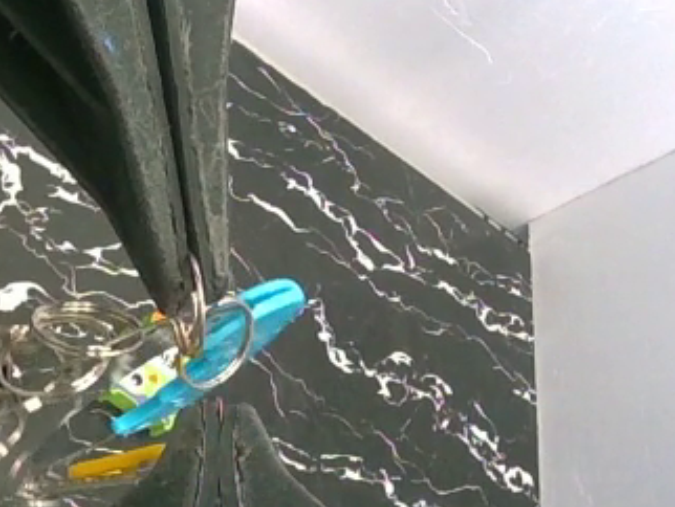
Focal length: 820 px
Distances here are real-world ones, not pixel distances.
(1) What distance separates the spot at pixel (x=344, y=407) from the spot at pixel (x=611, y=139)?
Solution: 41.2 cm
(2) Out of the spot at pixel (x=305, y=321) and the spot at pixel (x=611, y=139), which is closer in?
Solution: the spot at pixel (x=305, y=321)
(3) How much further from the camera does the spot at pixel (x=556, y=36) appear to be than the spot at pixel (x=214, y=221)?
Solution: 61.0 cm
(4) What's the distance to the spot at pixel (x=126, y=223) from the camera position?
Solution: 15.9 cm
